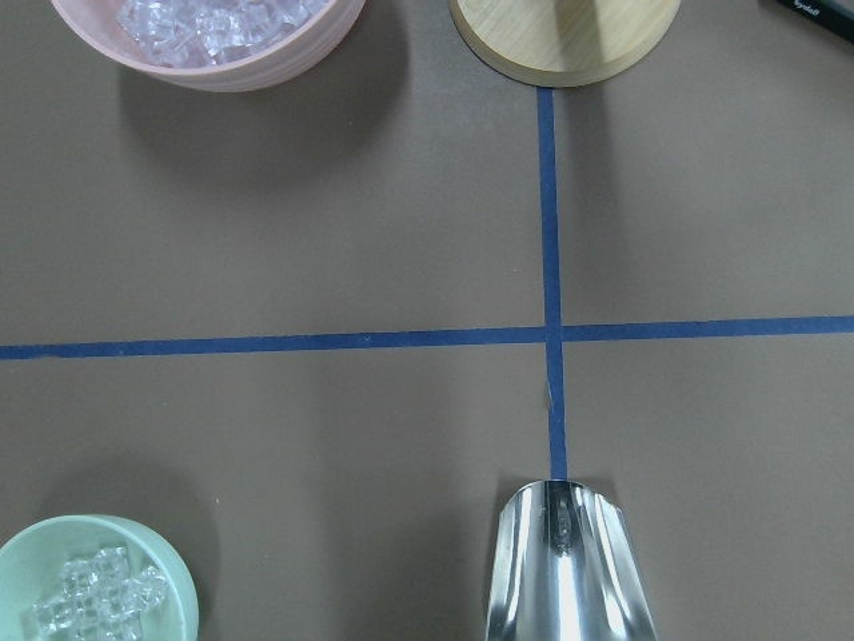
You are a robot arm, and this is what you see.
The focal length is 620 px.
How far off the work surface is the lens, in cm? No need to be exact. 39cm
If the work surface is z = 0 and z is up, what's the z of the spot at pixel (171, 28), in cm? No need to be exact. 5cm
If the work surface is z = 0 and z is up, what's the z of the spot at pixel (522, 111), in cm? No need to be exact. 0cm
